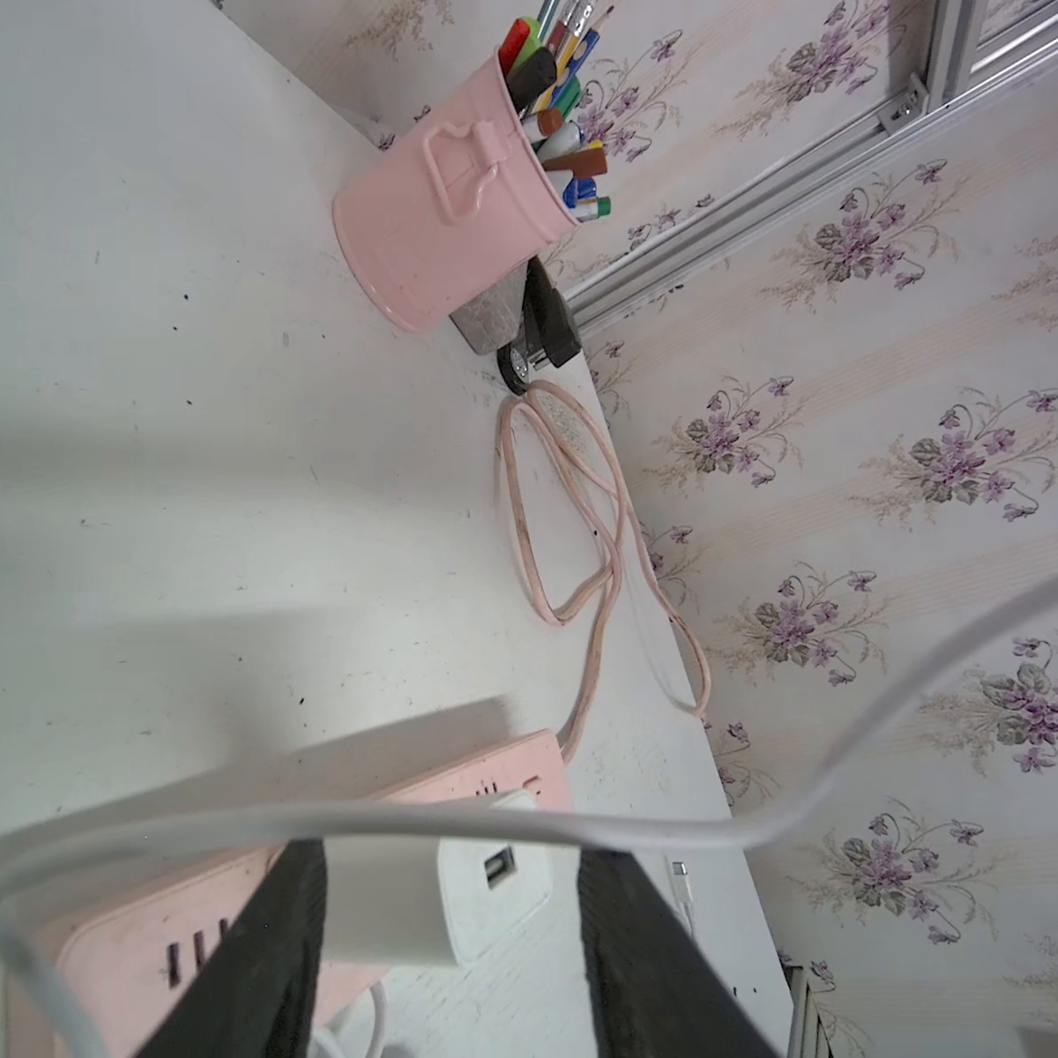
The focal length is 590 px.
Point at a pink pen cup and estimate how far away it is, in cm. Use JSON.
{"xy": [453, 211], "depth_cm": 30.4}
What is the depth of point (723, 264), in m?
0.70
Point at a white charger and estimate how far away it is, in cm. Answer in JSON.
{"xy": [424, 897], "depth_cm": 12.4}
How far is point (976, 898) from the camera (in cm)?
55.8
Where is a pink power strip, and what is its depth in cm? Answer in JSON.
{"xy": [130, 949], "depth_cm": 12.6}
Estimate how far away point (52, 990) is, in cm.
11.5
